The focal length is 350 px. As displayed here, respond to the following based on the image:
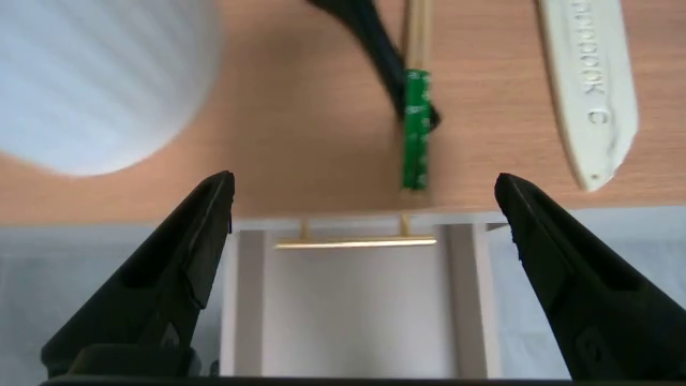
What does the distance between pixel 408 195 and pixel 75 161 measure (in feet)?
0.680

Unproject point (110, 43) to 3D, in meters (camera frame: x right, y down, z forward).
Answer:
(-0.098, -0.063, 0.149)

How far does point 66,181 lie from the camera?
0.241m

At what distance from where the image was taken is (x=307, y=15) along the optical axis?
274 mm

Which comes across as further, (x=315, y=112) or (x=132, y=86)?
(x=315, y=112)

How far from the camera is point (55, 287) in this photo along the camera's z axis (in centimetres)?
100.8

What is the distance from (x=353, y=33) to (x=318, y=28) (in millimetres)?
27

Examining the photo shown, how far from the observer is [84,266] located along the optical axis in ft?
3.349

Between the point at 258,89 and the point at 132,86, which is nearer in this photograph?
the point at 132,86

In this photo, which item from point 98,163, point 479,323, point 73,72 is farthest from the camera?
point 479,323

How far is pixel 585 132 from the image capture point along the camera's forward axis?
0.236 metres

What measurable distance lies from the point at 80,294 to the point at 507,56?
3.967 feet

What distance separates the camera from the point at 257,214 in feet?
0.773

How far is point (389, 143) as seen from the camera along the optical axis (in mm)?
245

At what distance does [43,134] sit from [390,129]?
7.78 inches

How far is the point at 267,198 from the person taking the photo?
0.238 meters

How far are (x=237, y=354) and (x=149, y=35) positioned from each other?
1.396 feet

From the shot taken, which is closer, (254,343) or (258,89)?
(258,89)

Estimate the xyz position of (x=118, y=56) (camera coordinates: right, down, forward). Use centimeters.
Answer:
(-9.9, -6.0, 15.5)

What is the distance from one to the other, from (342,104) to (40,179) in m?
0.217

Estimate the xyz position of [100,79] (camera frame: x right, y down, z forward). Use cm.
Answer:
(-10.8, -5.0, 15.7)

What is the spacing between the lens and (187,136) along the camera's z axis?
245 millimetres

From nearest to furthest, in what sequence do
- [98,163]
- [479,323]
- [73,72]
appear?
[73,72] < [98,163] < [479,323]
